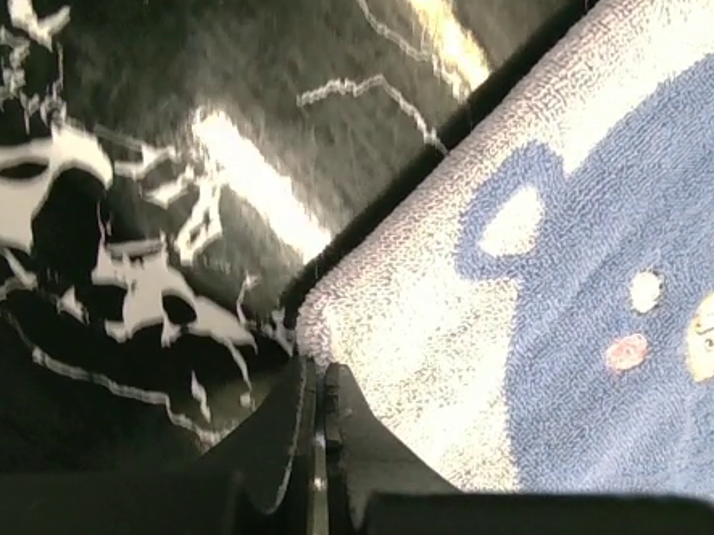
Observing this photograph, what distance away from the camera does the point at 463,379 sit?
0.169 metres

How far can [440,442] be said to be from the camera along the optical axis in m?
0.172

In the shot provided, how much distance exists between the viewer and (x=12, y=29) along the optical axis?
0.115 m

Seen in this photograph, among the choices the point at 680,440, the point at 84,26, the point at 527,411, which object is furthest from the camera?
the point at 680,440

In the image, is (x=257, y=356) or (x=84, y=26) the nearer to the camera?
(x=84, y=26)

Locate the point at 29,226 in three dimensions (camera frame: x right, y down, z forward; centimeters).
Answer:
(-6.6, -0.8, 12.3)

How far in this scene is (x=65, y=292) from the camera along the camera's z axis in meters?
0.129

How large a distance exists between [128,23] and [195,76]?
0.052 feet

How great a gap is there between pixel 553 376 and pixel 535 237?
44 millimetres

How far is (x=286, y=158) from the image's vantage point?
0.466 feet

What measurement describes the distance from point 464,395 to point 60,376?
0.335ft

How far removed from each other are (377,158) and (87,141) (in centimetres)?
6.5

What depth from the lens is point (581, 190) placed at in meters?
0.169

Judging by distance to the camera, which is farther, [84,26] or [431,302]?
[431,302]

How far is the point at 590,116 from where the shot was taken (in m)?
0.164

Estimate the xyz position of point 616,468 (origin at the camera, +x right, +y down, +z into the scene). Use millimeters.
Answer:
(85, 66, 206)

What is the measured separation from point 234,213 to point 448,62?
0.206 ft

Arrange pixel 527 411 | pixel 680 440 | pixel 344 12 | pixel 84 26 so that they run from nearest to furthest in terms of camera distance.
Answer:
pixel 84 26 → pixel 344 12 → pixel 527 411 → pixel 680 440

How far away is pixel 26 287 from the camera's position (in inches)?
4.95

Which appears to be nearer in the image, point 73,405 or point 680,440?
point 73,405

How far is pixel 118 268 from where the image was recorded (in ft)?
0.435

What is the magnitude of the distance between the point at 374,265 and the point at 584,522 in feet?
0.387

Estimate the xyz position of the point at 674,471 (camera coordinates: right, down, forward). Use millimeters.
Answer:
(111, 72, 220)
